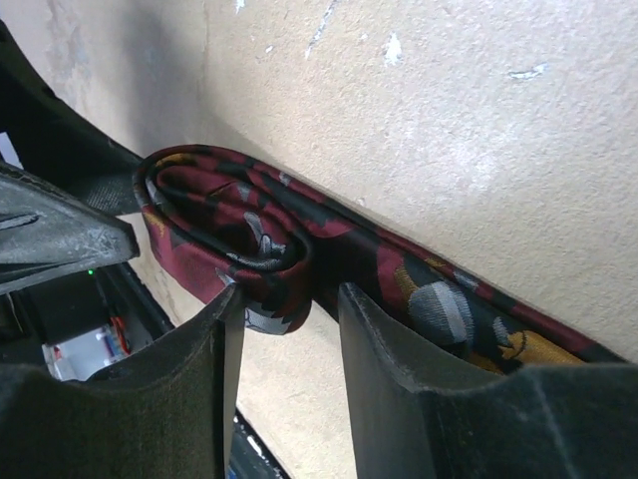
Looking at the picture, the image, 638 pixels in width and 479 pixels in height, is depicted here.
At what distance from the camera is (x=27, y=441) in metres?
0.033

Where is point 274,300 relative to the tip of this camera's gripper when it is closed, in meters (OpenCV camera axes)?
(-0.005, 0.003, -0.007)

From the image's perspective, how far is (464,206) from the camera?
0.116 m

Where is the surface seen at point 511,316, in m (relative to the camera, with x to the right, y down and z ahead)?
(0.047, 0.019, 0.107)

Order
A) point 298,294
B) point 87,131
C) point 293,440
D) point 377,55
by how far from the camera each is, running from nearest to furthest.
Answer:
1. point 377,55
2. point 298,294
3. point 87,131
4. point 293,440

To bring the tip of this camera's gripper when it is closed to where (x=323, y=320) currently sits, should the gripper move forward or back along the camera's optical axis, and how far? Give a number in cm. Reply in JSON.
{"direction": "forward", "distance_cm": 2.8}

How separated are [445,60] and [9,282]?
0.165m

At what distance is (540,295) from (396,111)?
2.41 inches

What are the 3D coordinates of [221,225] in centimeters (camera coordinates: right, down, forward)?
(-3.7, -0.5, 16.1)

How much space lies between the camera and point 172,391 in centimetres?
6.3

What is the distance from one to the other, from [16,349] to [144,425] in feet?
1.089

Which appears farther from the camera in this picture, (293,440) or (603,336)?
(293,440)

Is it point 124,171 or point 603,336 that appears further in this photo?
point 124,171

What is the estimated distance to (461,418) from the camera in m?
0.048

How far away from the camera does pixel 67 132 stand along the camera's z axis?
0.642 feet

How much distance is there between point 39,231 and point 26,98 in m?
0.082

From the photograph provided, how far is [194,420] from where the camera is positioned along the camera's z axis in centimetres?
7.2

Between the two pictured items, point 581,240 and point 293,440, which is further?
point 293,440

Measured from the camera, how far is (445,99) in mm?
111

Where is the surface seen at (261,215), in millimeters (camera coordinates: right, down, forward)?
(-21, -9, 154)

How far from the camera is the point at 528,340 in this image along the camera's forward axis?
0.335 feet

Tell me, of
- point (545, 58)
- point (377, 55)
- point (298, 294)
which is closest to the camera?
point (545, 58)

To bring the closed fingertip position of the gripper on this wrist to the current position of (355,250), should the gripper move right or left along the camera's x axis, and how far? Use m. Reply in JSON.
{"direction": "right", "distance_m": 0.021}

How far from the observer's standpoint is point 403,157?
126mm

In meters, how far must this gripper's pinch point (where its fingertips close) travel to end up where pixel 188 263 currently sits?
0.038

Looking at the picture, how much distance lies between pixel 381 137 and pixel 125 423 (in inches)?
4.10

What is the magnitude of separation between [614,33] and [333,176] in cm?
8.4
